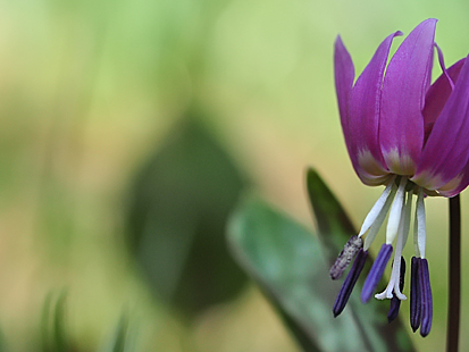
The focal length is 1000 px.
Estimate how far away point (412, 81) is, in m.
0.16
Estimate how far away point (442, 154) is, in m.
0.16
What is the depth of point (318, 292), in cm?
21.8
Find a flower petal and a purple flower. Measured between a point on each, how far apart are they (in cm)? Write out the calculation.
Flower petal: at (407, 100), depth ≈ 16.2 cm
Purple flower: at (413, 150), depth ≈ 16.4 cm
Gap in the image plane ≈ 0.8 cm
Depth gap = 16.4 - 16.2 = 0.2 cm
Total distance = sqrt(gap in the image plane^2 + depth gap^2) = sqrt(0.8^2 + 0.2^2) = 0.8 cm
